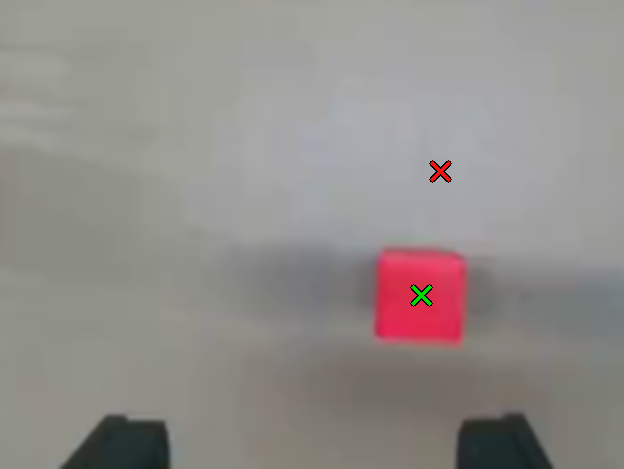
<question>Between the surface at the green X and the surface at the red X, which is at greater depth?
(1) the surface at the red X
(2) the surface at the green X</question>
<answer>1</answer>
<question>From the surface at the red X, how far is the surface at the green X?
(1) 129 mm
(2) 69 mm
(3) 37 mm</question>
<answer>1</answer>
